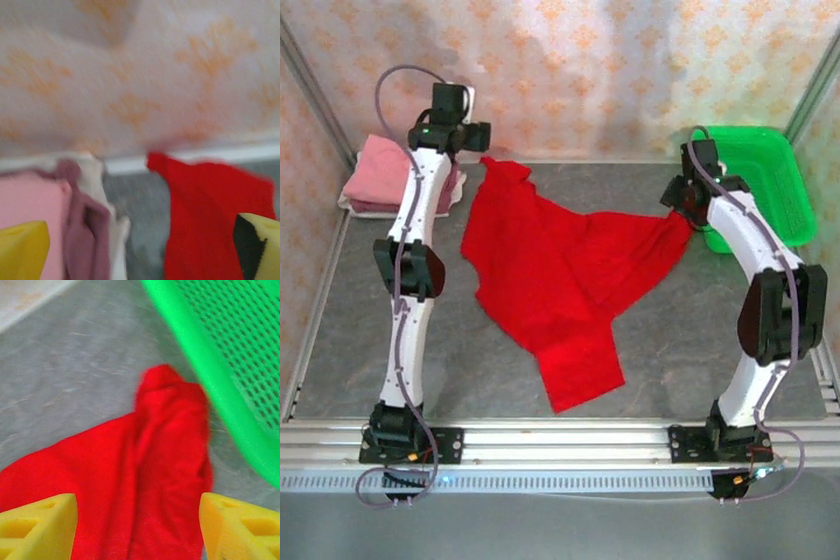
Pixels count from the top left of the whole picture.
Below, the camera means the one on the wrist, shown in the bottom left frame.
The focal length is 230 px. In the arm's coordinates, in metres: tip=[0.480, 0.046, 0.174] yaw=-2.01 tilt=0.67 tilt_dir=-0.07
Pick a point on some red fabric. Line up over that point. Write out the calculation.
Red fabric: at (140, 455)
Going straight down, the gripper lands at: (177, 475)
Gap right in the image ≈ -0.038 m
Gap up in the image ≈ 0.020 m
Image right, in the arm's axes = (cos(yaw), sin(yaw)) = (cos(-2.01), sin(-2.01)) = (-0.425, -0.905)
Image up, in the arm's axes = (-sin(yaw), cos(yaw)) = (0.905, -0.425)
Move = gap right × image right + gap up × image up = -0.038 × (-0.425, -0.905) + 0.020 × (0.905, -0.425) = (0.034, 0.026) m
Target = tip + move = (0.480, 0.046) + (0.034, 0.026) = (0.514, 0.072) m
Distance to move = √(0.034² + 0.026²) = 0.043 m
Lined up to begin with (within 0.02 m)? 0.043 ≥ 0.02, so no
